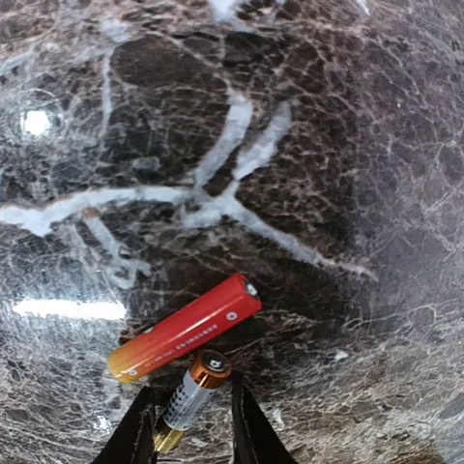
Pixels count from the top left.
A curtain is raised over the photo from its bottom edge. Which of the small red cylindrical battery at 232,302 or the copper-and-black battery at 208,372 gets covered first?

the copper-and-black battery

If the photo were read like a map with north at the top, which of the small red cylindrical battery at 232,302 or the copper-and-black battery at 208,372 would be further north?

the small red cylindrical battery

